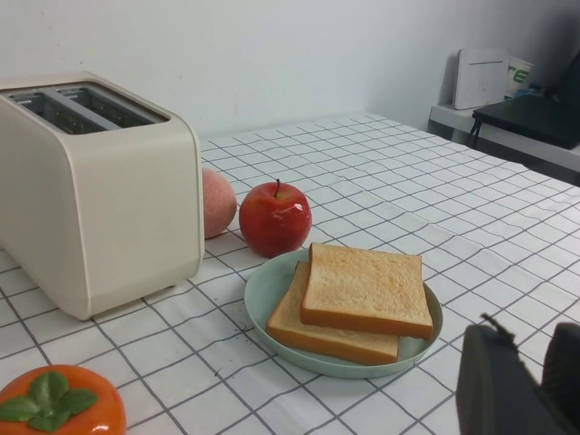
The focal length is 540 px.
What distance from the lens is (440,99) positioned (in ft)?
4.684

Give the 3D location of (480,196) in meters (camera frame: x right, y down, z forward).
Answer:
(0.297, -0.033, 0.840)

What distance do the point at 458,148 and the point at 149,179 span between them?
2.537ft

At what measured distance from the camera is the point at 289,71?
1.012m

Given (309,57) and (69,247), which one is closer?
(69,247)

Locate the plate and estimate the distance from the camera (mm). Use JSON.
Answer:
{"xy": [261, 296], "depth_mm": 511}

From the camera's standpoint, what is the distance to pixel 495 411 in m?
0.085

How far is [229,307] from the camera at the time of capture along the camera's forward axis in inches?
19.60

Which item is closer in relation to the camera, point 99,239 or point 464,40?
point 99,239

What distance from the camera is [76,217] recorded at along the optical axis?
404mm

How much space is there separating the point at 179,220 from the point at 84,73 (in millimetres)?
209

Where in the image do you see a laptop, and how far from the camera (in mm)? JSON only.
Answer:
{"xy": [558, 115], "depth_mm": 1463}

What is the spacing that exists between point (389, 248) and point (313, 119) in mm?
530

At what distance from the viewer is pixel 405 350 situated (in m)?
0.452

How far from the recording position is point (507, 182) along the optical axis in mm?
909

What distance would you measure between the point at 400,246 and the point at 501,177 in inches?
14.77

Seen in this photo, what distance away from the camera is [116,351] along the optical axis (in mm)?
431

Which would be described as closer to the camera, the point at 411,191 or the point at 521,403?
the point at 521,403

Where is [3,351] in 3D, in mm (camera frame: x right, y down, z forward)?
(-213, 101, 418)
